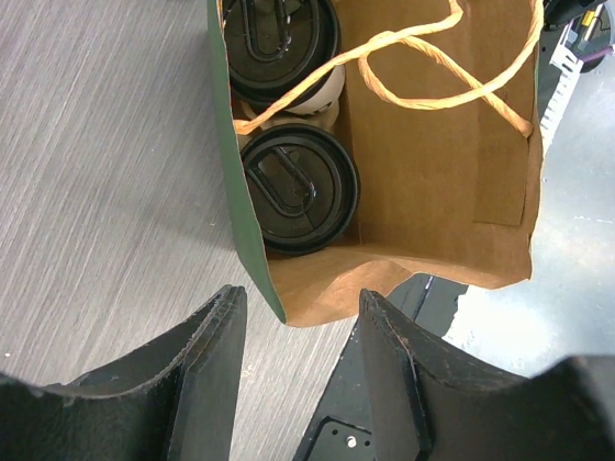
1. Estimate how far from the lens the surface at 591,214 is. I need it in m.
0.514 m.
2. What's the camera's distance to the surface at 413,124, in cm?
28.7 cm.
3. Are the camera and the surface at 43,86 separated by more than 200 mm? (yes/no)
Yes.
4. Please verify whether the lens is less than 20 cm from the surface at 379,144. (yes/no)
No.
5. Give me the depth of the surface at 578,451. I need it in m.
0.035 m.
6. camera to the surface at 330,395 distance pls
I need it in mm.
445 mm.
